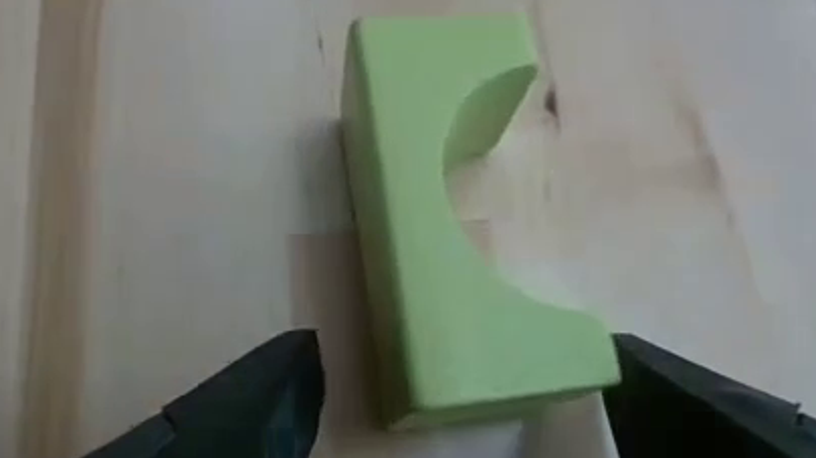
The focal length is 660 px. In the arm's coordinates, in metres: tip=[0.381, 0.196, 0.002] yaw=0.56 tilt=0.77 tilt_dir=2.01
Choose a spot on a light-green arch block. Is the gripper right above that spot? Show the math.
Light-green arch block: at (443, 222)
Going straight down, the gripper lands at: (466, 356)
Gap right in the picture ≈ -0.008 m
Gap up in the picture ≈ 0.011 m
Picture right, in the arm's axes = (cos(yaw), sin(yaw)) = (cos(0.56), sin(0.56)) = (0.847, 0.531)
Picture up, in the arm's axes = (-sin(yaw), cos(yaw)) = (-0.531, 0.847)
Move = gap right × picture right + gap up × picture up = -0.008 × (0.847, 0.531) + 0.011 × (-0.531, 0.847) = (-0.013, 0.005) m
New position = tip + move = (0.381, 0.196) + (-0.013, 0.005) = (0.368, 0.201) m
Length of the move = √((-0.013)² + 0.005²) = 0.014 m
Lined up (within 0.02 m)? 0.014 < 0.02, so yes
